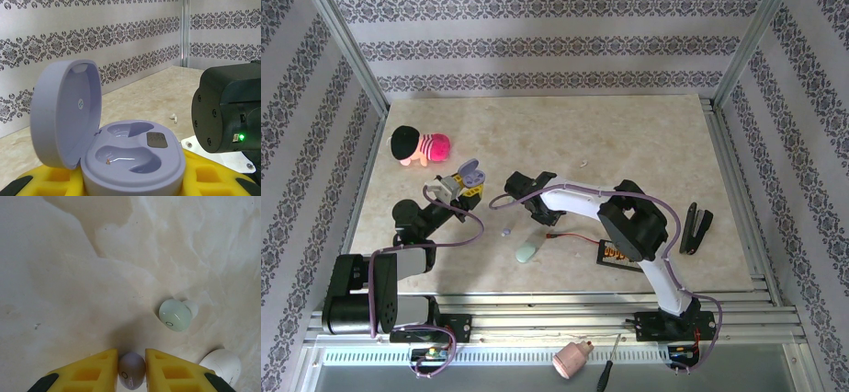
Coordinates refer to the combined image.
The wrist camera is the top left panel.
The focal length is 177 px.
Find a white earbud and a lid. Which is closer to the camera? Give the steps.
White earbud: pixel (174, 117), depth: about 46.3 cm
Lid: pixel (65, 110), depth: about 7.2 cm
Depths: 7.2 < 46.3
Answer: lid
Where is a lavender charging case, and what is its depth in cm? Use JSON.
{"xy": [134, 158], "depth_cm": 7.3}
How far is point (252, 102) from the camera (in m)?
0.129
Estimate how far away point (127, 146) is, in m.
0.075
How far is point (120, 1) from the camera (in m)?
0.619
